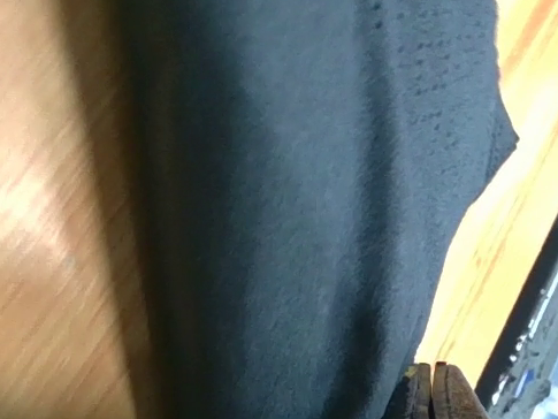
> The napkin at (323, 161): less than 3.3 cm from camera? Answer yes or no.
No.
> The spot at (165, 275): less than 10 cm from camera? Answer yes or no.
Yes.
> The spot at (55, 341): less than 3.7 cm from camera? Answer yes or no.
No.
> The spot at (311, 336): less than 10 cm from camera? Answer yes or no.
Yes.
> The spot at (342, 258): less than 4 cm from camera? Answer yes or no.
No.
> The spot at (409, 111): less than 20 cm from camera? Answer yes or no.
Yes.
